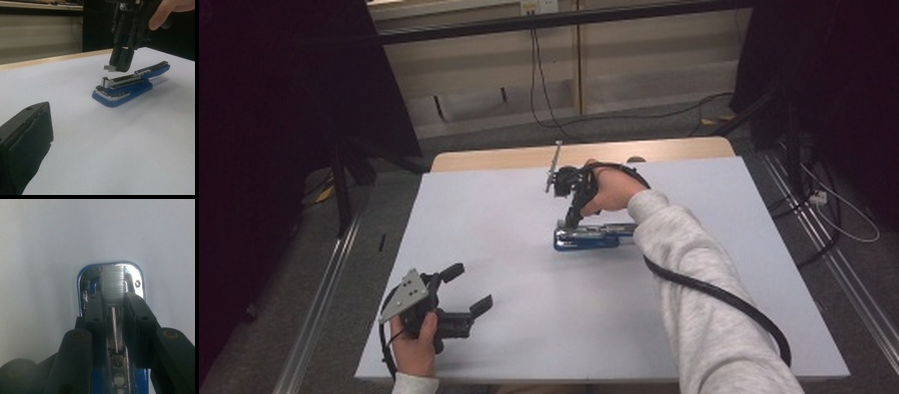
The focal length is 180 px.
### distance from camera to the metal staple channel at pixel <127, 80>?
328 mm.

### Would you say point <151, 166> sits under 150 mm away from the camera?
No.

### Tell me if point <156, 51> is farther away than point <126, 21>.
Yes.

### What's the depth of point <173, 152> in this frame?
215 mm.

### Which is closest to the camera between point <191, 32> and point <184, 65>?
Point <184, 65>.

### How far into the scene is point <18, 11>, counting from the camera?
1247 mm.

